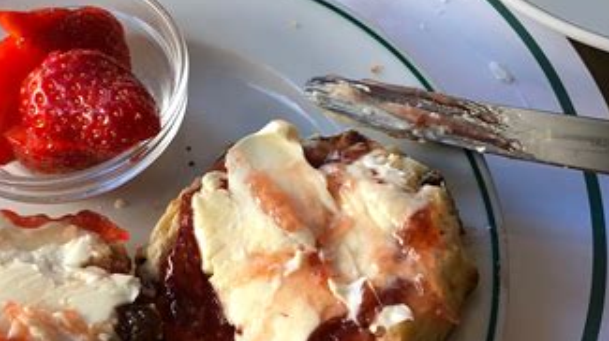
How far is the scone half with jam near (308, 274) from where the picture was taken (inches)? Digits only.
13.9
